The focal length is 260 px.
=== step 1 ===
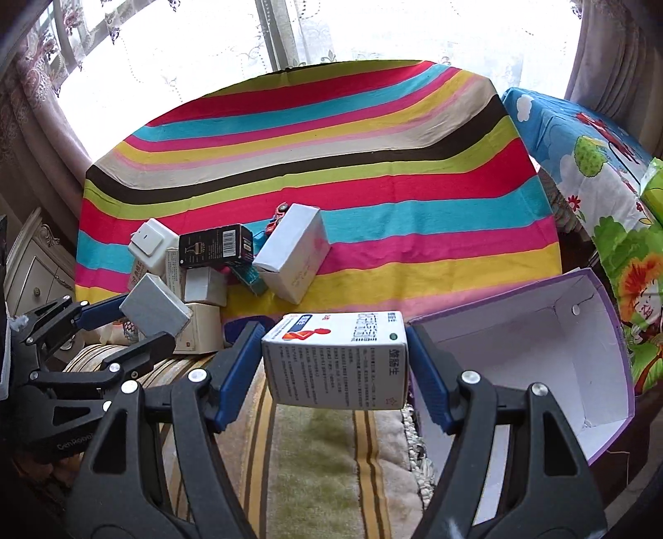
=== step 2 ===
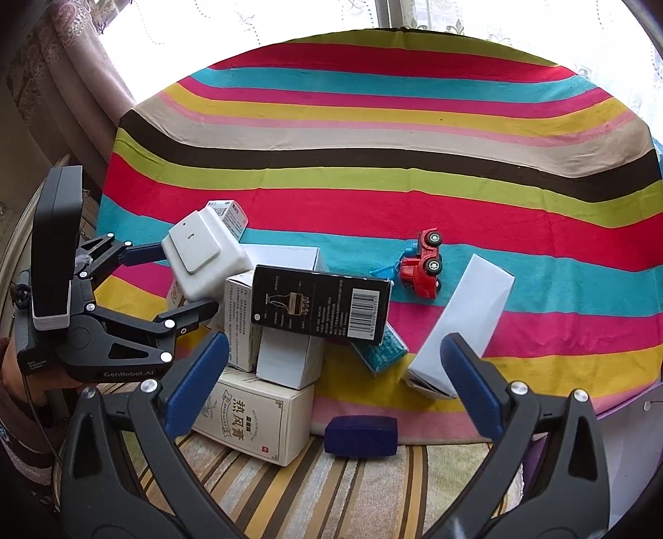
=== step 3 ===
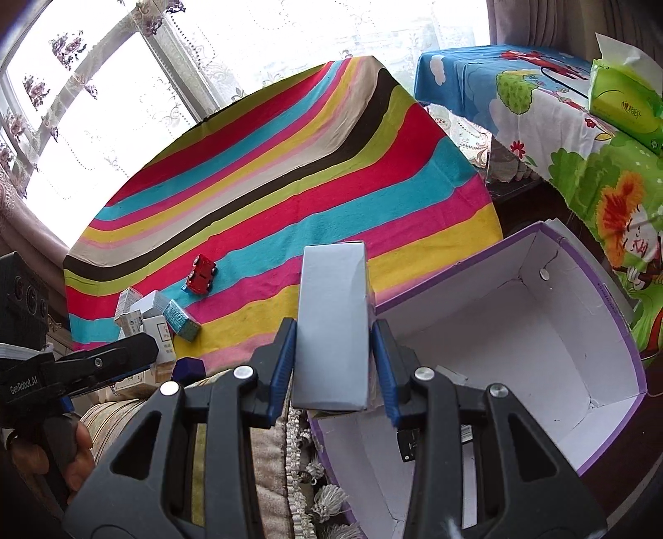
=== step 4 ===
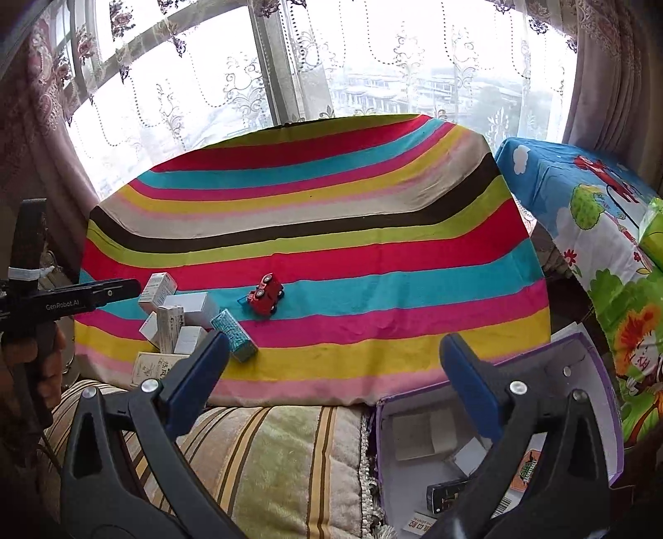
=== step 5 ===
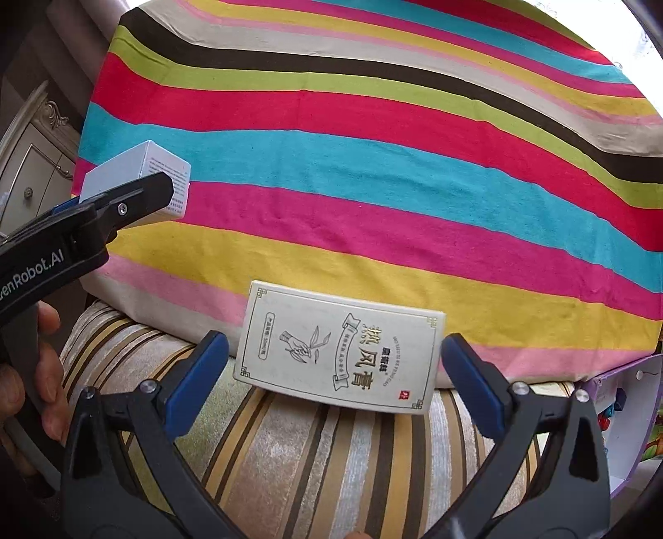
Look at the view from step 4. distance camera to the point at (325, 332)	29.8 centimeters
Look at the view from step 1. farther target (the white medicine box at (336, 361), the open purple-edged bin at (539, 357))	The open purple-edged bin
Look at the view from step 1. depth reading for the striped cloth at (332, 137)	49.5 centimeters
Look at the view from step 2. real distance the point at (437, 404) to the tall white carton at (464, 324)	7.9 centimeters
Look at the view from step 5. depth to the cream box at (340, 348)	10.8 centimeters
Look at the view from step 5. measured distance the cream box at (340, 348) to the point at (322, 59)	32.7 centimeters
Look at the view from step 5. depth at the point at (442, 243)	17.3 centimeters
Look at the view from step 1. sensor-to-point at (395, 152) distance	43.1 centimeters
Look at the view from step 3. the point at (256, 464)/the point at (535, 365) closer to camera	The point at (256, 464)
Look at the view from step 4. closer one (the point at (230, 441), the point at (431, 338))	The point at (230, 441)
